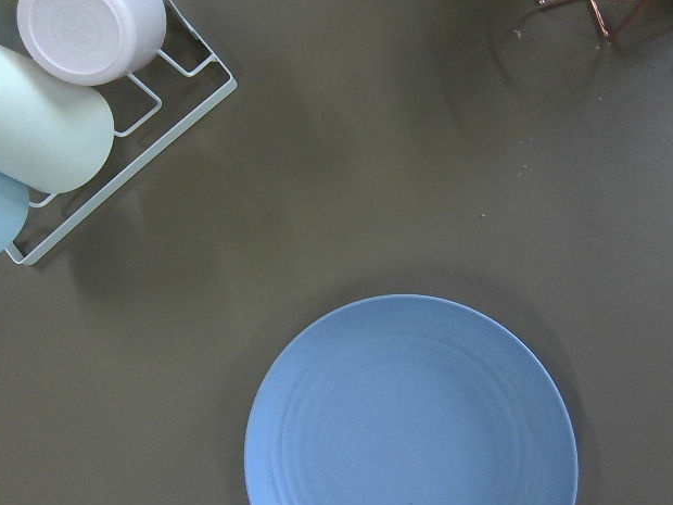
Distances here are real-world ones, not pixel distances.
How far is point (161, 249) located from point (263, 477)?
0.191 metres

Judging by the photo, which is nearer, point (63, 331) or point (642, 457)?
point (642, 457)

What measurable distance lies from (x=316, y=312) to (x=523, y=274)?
15.8 centimetres

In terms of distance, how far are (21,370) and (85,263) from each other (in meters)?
0.100

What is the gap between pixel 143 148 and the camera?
0.415 metres

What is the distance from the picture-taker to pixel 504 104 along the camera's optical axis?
391mm

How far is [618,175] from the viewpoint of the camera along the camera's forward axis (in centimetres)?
37.8

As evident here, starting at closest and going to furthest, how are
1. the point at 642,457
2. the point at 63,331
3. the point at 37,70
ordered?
the point at 37,70 → the point at 642,457 → the point at 63,331

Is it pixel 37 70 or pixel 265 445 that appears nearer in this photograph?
pixel 37 70

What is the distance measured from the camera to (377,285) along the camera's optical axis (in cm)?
38.6

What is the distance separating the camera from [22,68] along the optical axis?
10.53 inches

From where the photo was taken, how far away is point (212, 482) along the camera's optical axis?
382 mm

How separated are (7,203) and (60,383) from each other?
0.161 meters

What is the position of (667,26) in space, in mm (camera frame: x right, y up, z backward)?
(254, 173, -386)

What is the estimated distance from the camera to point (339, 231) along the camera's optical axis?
1.290 ft

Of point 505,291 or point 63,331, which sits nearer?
point 505,291

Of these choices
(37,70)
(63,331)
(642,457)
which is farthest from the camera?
(63,331)

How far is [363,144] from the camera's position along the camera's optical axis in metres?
0.399

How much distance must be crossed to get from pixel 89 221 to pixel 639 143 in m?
0.435

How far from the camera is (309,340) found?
367mm

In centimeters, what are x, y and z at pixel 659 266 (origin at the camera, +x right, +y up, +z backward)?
(23.5, -1.0, -36.7)

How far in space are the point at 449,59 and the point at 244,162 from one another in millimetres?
182

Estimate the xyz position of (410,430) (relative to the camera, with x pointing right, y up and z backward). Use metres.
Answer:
(0.054, -0.130, -0.369)
